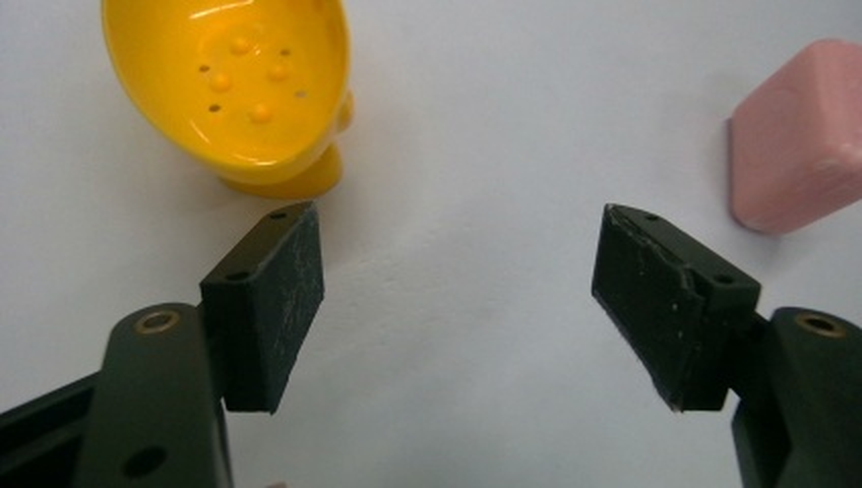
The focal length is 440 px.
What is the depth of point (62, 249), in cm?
15.5
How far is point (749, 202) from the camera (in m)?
0.196
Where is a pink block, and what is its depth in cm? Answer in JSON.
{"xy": [797, 118], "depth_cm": 18.4}
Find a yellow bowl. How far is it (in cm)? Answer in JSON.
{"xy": [232, 66], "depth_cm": 17.2}
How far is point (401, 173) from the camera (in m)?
0.191
